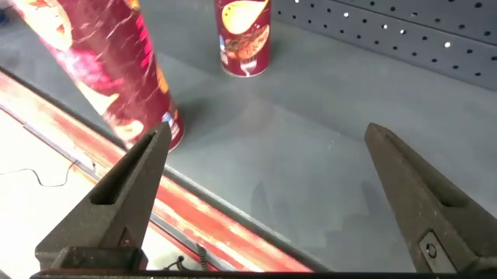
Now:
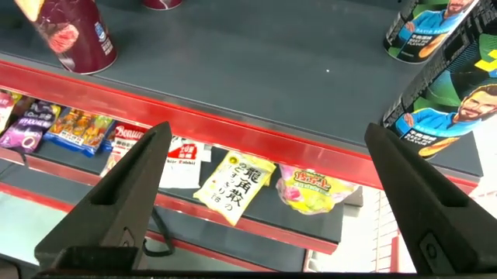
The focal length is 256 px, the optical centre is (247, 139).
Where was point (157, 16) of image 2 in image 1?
[236, 84]
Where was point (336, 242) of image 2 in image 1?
out of view
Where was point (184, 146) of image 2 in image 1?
hidden
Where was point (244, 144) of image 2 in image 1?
out of view
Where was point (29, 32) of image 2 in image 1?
hidden
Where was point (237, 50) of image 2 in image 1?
[323, 151]
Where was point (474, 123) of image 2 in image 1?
out of view
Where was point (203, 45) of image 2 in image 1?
[282, 135]
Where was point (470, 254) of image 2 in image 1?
on the gripper
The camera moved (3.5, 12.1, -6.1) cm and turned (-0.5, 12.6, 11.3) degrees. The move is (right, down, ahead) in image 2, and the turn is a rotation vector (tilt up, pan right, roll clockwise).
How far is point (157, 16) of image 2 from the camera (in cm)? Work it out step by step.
In image 1: (236, 84)
Lens distortion: small
With the camera's turn undone = (236, 84) rotated by (0.5, -12.6, -11.3) degrees = (167, 89)
Shift in y = 89 - 16 = 73 px
Pixels from centre = 89 - 139 = -50 px
Depth = (focal length × move down - pixels from centre × move ahead) / shift = (256 × 12.1 - (-50) × (-6.1)) / 73 = (3097.6 - 305) / 73 = 2792.6 / 73 = 38.3 cm
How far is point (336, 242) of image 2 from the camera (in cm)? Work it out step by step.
In image 1: out of view, so can't triangulate
Estimated depth ≈ 64.6 cm
